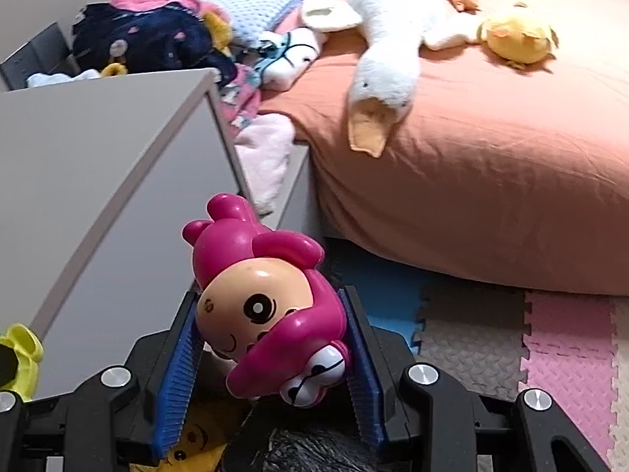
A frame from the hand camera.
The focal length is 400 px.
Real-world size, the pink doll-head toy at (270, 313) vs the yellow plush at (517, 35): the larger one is the yellow plush.
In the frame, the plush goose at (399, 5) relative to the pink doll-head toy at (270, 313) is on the right.
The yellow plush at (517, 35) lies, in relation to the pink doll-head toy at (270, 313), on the right side of it in the image.
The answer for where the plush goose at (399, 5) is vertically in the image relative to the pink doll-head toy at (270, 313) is up.
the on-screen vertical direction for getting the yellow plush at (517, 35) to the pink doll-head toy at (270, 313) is down
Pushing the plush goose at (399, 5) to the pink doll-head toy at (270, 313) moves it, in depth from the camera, closer
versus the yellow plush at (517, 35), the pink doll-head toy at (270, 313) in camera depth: closer
